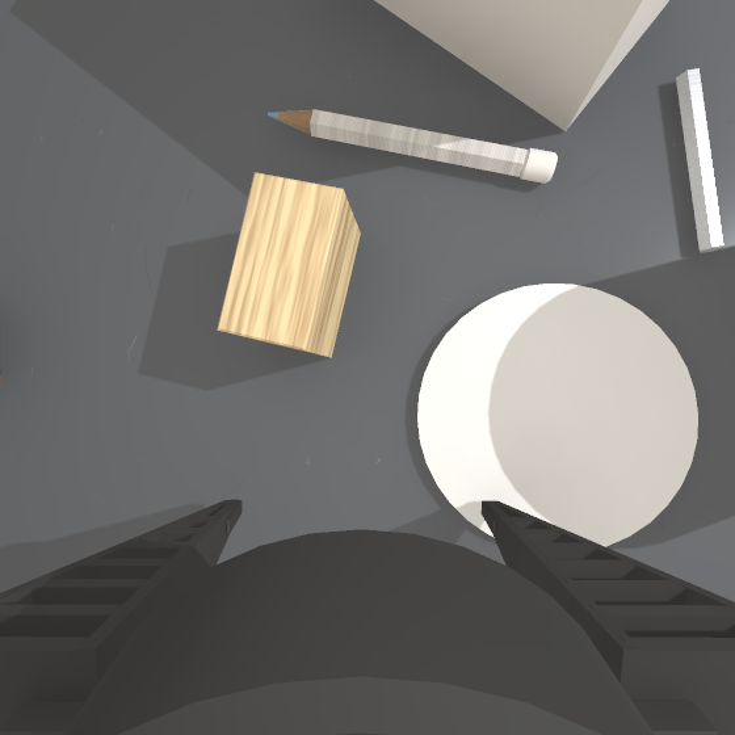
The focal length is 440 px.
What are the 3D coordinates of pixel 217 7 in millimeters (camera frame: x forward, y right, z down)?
(175, -59, -141)

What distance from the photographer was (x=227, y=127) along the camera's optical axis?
0.566 ft

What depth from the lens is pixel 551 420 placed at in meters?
0.151

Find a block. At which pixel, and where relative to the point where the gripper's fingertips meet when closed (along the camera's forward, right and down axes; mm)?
[292,265], offset (-23, -20, -76)

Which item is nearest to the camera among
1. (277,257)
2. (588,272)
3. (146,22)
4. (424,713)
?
(424,713)

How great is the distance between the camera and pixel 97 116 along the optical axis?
179 millimetres

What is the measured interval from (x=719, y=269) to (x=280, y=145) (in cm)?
16.2

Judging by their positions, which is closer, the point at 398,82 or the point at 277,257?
the point at 277,257

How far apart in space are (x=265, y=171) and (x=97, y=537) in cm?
15.6

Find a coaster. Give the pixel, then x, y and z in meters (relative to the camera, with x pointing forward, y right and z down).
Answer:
(559, 411), at (0.151, 0.065, 0.015)

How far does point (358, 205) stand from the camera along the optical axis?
0.166 metres

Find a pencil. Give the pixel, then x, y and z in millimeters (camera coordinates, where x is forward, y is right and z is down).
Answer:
(424, 143), at (154, 20, -78)

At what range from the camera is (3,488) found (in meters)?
0.179

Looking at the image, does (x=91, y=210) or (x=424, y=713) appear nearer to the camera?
(x=424, y=713)

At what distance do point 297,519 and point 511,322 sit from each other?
10.5 centimetres

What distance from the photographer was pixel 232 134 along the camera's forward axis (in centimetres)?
17.2

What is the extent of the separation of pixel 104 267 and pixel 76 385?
0.048 m

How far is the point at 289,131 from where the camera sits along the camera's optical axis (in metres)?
0.170

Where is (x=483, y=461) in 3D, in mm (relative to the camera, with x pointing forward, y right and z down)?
(154, 40, 32)

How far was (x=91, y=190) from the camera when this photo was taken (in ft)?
0.585
